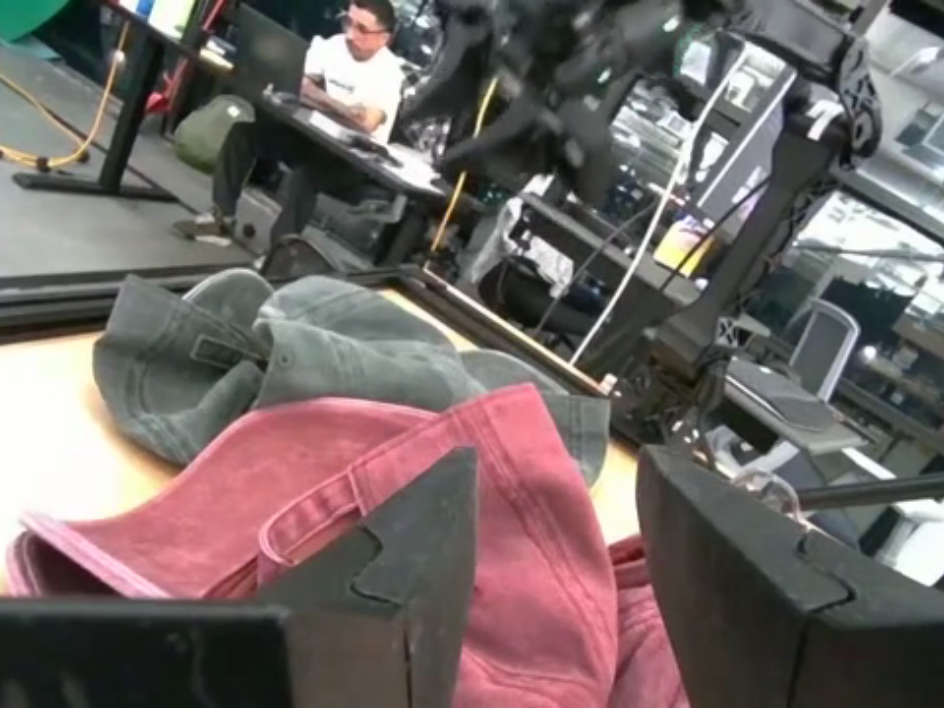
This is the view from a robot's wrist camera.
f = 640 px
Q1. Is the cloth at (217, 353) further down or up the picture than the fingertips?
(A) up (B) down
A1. (A)

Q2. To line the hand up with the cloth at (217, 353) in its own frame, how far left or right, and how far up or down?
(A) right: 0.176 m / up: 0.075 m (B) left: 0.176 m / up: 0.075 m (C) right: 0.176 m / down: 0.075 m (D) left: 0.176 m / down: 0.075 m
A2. (D)

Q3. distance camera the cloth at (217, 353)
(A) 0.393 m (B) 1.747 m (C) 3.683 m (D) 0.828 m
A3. (A)

